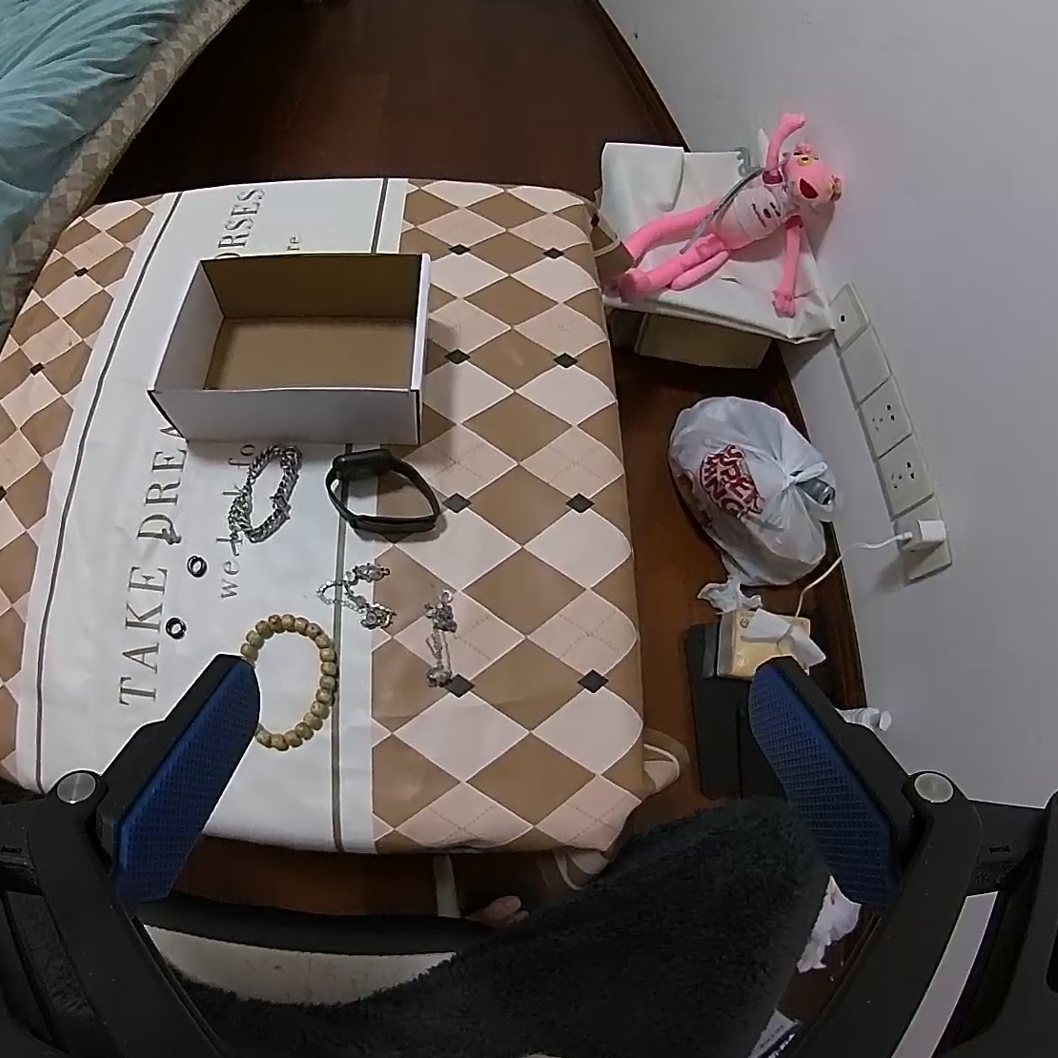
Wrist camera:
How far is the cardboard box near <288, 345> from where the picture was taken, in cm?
Around 42.5 centimetres
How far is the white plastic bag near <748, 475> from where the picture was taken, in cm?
Around 71.8 centimetres
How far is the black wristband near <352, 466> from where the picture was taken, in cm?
Around 36.3 centimetres
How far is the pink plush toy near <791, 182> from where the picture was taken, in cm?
Around 70.2 centimetres
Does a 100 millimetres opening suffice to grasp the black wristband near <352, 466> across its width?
Yep
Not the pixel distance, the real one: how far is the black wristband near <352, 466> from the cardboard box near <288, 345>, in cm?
Around 13.6 centimetres
